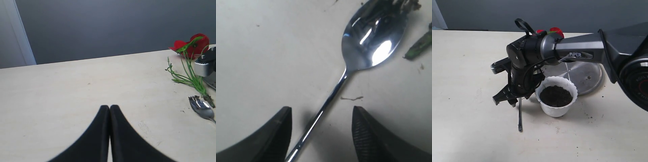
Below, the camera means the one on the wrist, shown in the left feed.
[request] Depth reading at the spot at pixel (27, 15)?
[reply] 90.2 centimetres.
[request] I want the one farther from the camera, the flower at pixel (194, 44) or the spot at pixel (139, 14).
[reply] The spot at pixel (139, 14).
[request] Depth estimate for the spot at pixel (50, 157), please.
[reply] 31.6 centimetres.
[request] Tell me how far into the scene the spot at pixel (144, 89) sits, measured from the camera.
[reply] 47.9 centimetres.
[request] Please report the distance between the lens and the spot at pixel (24, 75).
[reply] 62.5 centimetres.
[request] Can you tell if the spot at pixel (48, 31) is more than 200 centimetres away from the camera? True or false?
[reply] False.
[request] In three-dimensional space, how far apart are the flower at pixel (194, 44) and the spot at pixel (48, 31)?
[reply] 75.9 centimetres.
[request] How distant is the spot at pixel (116, 44) from the spot at pixel (139, 14)?
[reply] 21.4 centimetres.
